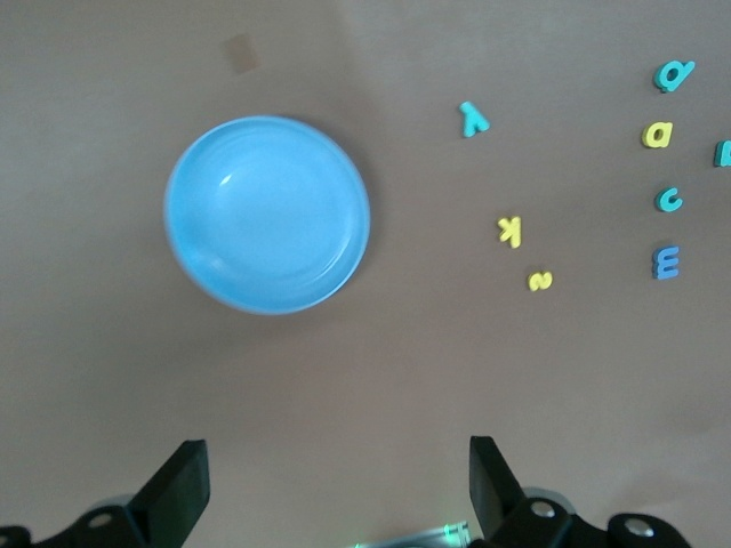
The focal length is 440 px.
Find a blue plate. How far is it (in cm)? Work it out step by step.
Position in the image: (267, 216)
Edge pixels: (166, 215), (369, 215)
Apparent size = 369 - 166 = 203 px
Real size ≈ 19.9 cm
Depth = focal length · real size / apparent size = 440 · 19.9 / 203 = 43.1 cm
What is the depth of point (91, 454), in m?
0.56
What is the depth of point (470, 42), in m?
0.41
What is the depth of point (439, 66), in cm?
41.9
